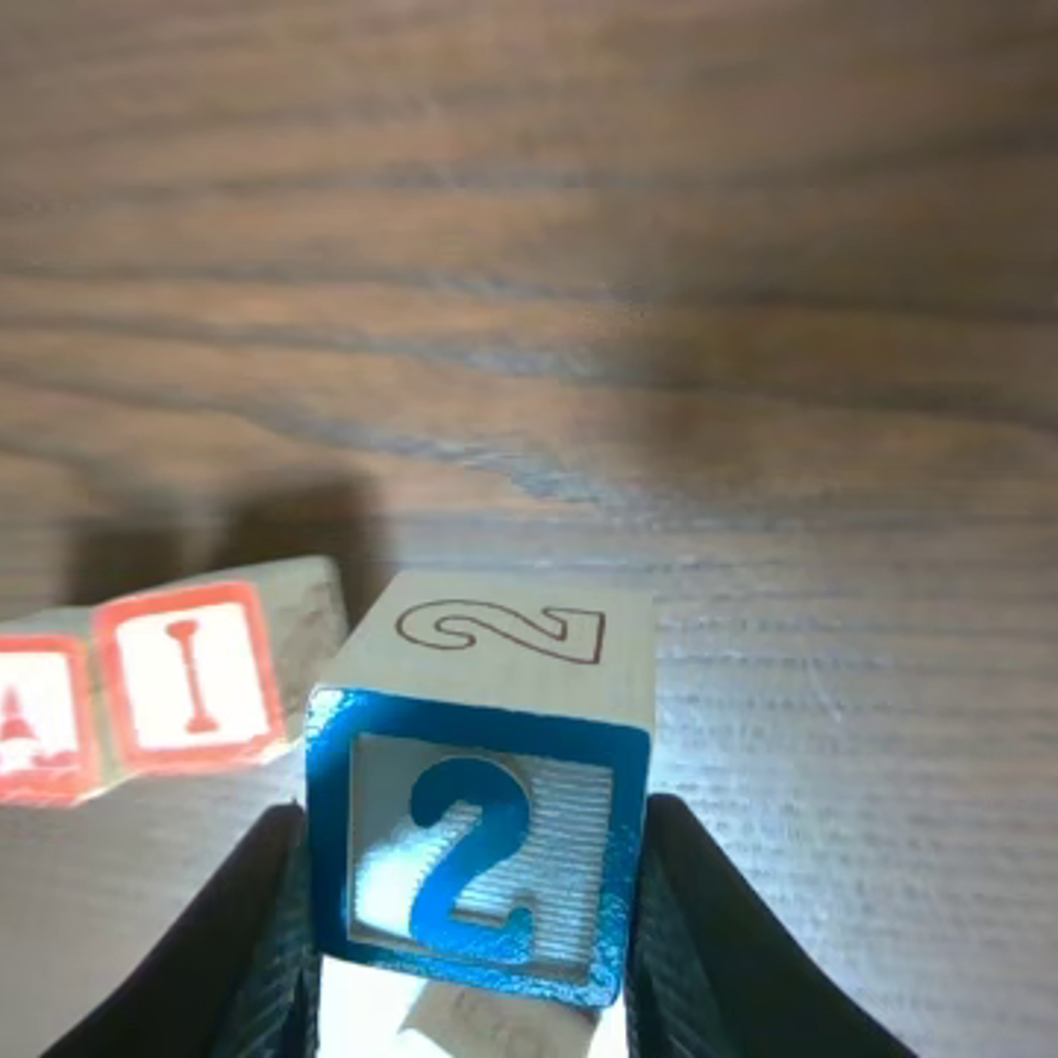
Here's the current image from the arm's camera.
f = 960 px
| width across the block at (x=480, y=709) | 1.1 inches. |
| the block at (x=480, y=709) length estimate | 1.6 inches. |
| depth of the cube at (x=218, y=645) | 6.0 inches. |
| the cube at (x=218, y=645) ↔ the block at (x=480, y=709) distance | 3.4 inches. |
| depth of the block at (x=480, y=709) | 3.1 inches. |
